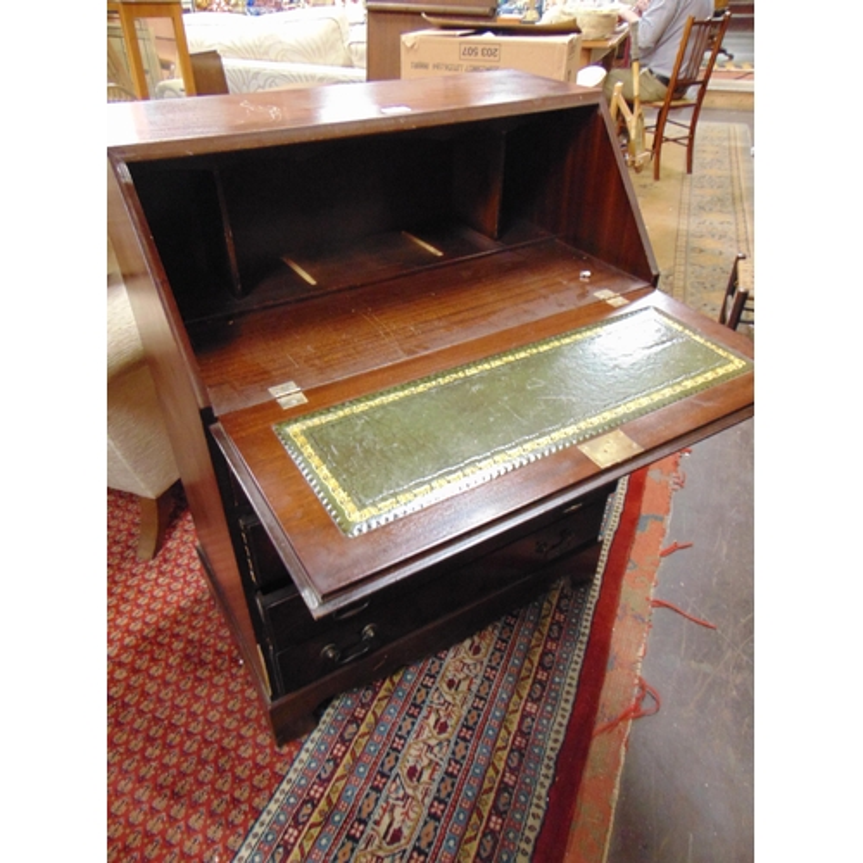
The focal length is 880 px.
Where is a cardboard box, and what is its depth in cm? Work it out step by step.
Pixel: (489, 54)
Opposite edges: (403, 52), (579, 54)
Size in pixels = √((579 - 403)² + (54 - 52)²) = 176 px
Actual size ≈ 47.8 cm
Distance = focal length × actual size / size in pixels = 880 × 47.8 / 176 = 239.0 cm
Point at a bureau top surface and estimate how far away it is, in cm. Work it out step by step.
Pixel: (480, 416)
Opposite edges: (268, 510), (749, 349)
Size in pixels = √((749 - 268)² + (510 - 349)²) = 507 px
Actual size ≈ 63.1 cm
Distance = focal length × actual size / size in pixels = 880 × 63.1 / 507 = 109.5 cm
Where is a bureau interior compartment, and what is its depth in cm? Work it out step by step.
Pixel: (378, 206)
Opposite edges: (156, 237), (611, 185)
Size in pixels = √((611 - 156)² + (237 - 185)²) = 458 px
Actual size ≈ 77.9 cm
Distance = focal length × actual size / size in pixels = 880 × 77.9 / 458 = 149.7 cm
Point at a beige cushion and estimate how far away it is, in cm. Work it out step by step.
Pixel: (273, 37)
Opposite edges: (187, 33), (349, 40)
Size in pixels = √((349 - 187)² + (40 - 33)²) = 162 px
Actual size ≈ 66.5 cm
Distance = focal length × actual size / size in pixels = 880 × 66.5 / 162 = 361.2 cm
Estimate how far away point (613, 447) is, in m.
1.084
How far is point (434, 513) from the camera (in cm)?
99.7
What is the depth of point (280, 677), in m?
1.379
